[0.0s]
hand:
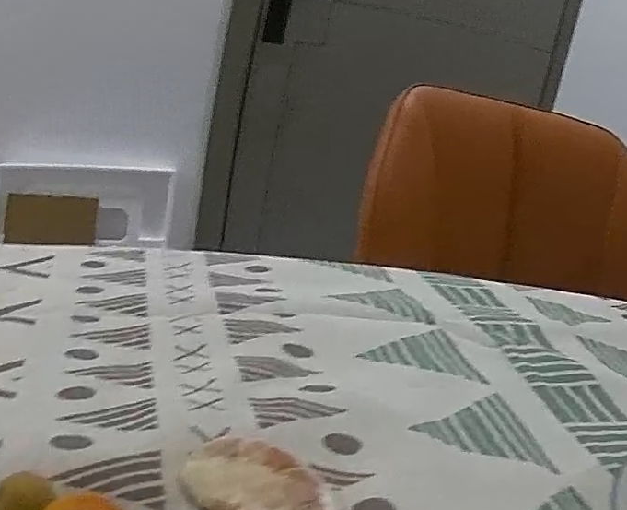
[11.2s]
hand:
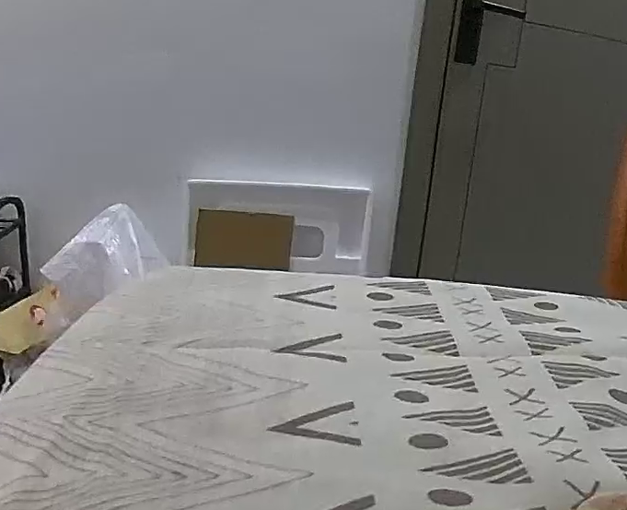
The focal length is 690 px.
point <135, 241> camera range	1.56 m
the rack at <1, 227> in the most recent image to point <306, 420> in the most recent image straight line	1.57 m
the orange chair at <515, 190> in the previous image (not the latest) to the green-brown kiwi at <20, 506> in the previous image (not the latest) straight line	0.76 m
